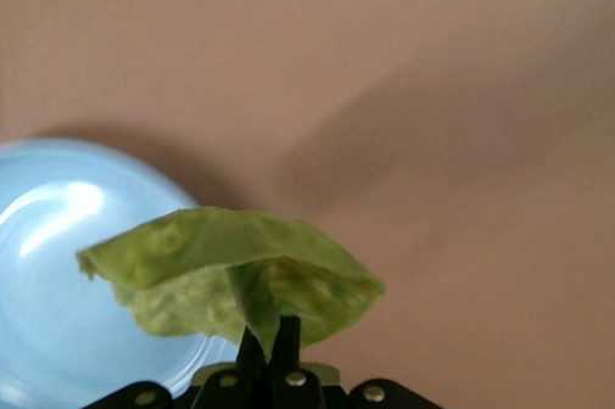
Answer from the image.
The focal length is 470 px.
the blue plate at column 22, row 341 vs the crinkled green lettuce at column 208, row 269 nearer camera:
crinkled green lettuce
